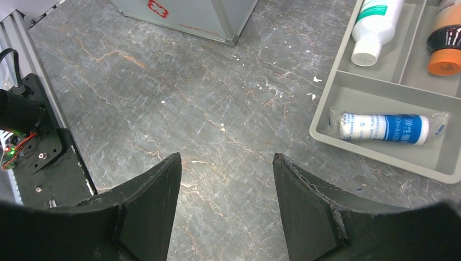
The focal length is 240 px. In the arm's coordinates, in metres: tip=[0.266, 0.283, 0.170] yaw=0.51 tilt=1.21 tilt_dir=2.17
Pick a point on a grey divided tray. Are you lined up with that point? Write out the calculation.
Grey divided tray: at (392, 87)
Where the gripper would land if lowered straight down: (257, 182)
Gap right in the picture ≈ 0.160 m
Gap up in the picture ≈ 0.098 m
Picture right, in the arm's axes = (cos(yaw), sin(yaw)) = (cos(0.51), sin(0.51)) = (0.873, 0.488)
Picture up, in the arm's axes = (-sin(yaw), cos(yaw)) = (-0.488, 0.873)
Move = gap right × picture right + gap up × picture up = 0.160 × (0.873, 0.488) + 0.098 × (-0.488, 0.873) = (0.092, 0.164) m
New position = tip + move = (0.266, 0.283) + (0.092, 0.164) = (0.358, 0.447) m
Length of the move = √(0.092² + 0.164²) = 0.188 m
Lined up (within 0.02 m)? 0.188 ≥ 0.02, so no
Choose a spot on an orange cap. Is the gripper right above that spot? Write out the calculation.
Orange cap: at (446, 58)
Where the gripper would land if lowered straight down: (257, 182)
Gap right in the picture ≈ 0.211 m
Gap up in the picture ≈ 0.121 m
Picture right, in the arm's axes = (cos(yaw), sin(yaw)) = (cos(0.51), sin(0.51)) = (0.873, 0.488)
Picture up, in the arm's axes = (-sin(yaw), cos(yaw)) = (-0.488, 0.873)
Move = gap right × picture right + gap up × picture up = 0.211 × (0.873, 0.488) + 0.121 × (-0.488, 0.873) = (0.125, 0.209) m
New position = tip + move = (0.266, 0.283) + (0.125, 0.209) = (0.391, 0.492) m
Length of the move = √(0.125² + 0.209²) = 0.244 m
Lined up (within 0.02 m)? 0.244 ≥ 0.02, so no
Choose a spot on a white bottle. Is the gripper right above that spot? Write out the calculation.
White bottle: at (373, 32)
Where the gripper would land if lowered straight down: (257, 182)
Gap right in the picture ≈ 0.147 m
Gap up in the picture ≈ 0.163 m
Picture right, in the arm's axes = (cos(yaw), sin(yaw)) = (cos(0.51), sin(0.51)) = (0.873, 0.488)
Picture up, in the arm's axes = (-sin(yaw), cos(yaw)) = (-0.488, 0.873)
Move = gap right × picture right + gap up × picture up = 0.147 × (0.873, 0.488) + 0.163 × (-0.488, 0.873) = (0.049, 0.214) m
New position = tip + move = (0.266, 0.283) + (0.049, 0.214) = (0.315, 0.497) m
Length of the move = √(0.049² + 0.214²) = 0.220 m
Lined up (within 0.02 m)? 0.220 ≥ 0.02, so no
